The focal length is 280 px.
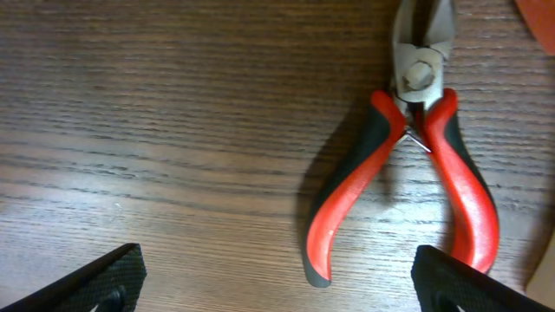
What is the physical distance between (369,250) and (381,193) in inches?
1.14

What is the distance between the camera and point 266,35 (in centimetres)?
8.9

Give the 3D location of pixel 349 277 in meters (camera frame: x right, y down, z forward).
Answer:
(0.035, 0.057, 0.129)

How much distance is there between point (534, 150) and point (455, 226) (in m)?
0.037

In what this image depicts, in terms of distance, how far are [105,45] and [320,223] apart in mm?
98

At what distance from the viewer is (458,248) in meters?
0.108

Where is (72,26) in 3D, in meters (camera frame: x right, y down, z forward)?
(-0.070, -0.044, 0.096)

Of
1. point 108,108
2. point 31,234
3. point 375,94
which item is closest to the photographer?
point 375,94

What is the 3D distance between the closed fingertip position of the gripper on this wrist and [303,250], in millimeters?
23

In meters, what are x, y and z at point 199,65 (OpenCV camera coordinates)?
(-0.026, -0.031, 0.096)

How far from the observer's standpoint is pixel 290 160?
0.107 m

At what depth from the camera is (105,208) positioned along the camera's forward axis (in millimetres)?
130

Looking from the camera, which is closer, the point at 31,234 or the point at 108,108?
the point at 108,108

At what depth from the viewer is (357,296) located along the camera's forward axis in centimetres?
13.4

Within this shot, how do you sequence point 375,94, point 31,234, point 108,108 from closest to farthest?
point 375,94 → point 108,108 → point 31,234

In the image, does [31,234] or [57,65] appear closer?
[57,65]

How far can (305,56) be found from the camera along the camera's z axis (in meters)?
0.090

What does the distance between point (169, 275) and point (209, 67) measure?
4.29 inches

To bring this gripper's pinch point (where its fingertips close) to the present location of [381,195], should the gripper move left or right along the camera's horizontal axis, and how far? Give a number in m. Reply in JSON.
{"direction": "right", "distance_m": 0.041}

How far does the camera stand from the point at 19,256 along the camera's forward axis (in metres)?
0.154

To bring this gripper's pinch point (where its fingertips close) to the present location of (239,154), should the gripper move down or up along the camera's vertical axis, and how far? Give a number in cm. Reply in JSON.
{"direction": "up", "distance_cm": 3.5}

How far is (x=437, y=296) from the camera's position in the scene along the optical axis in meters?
0.081

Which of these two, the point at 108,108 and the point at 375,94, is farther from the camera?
the point at 108,108

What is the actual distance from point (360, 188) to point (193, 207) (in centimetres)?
7.1

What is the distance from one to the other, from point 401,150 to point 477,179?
0.024 meters

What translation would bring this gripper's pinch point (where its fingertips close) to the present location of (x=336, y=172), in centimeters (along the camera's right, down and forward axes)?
(2.2, -2.9, 0.4)

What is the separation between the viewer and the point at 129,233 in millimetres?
135
